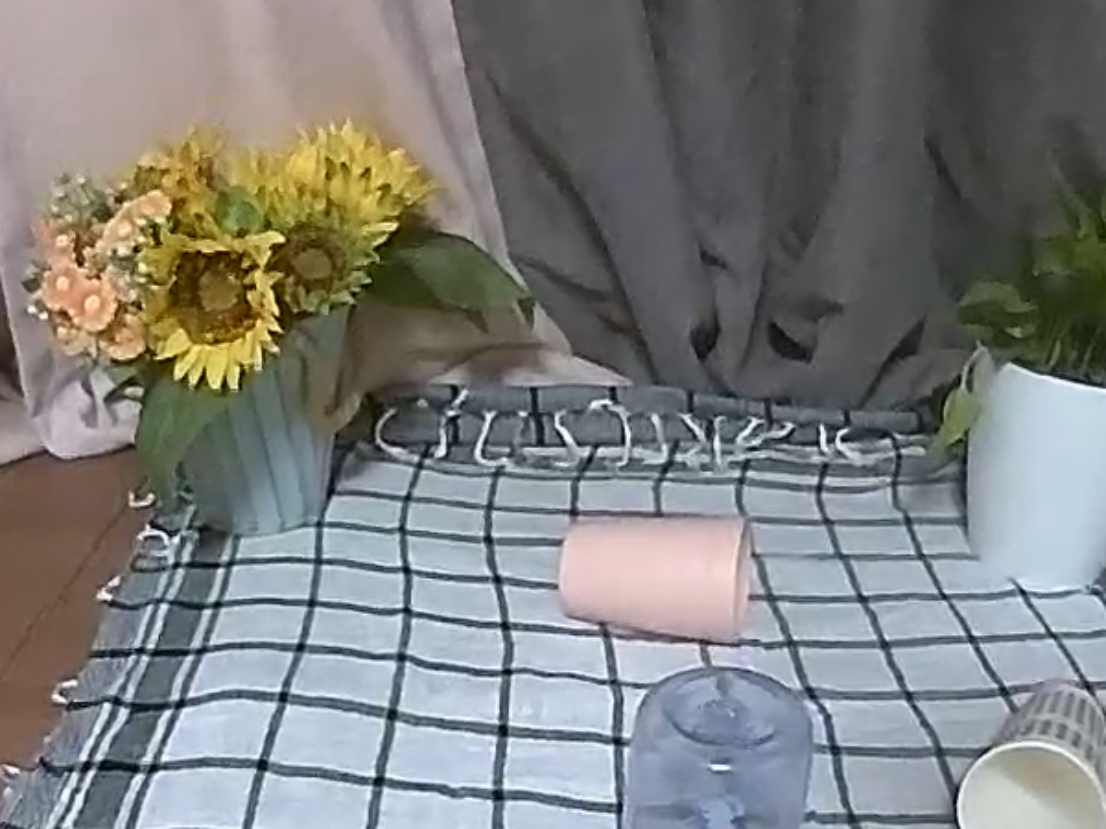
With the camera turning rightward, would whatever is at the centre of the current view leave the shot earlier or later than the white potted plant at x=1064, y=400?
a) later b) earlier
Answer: b)
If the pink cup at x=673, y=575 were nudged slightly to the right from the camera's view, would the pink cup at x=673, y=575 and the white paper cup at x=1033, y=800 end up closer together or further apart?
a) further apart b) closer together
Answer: b)
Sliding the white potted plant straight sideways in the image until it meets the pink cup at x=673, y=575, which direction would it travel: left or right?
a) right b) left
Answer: b)
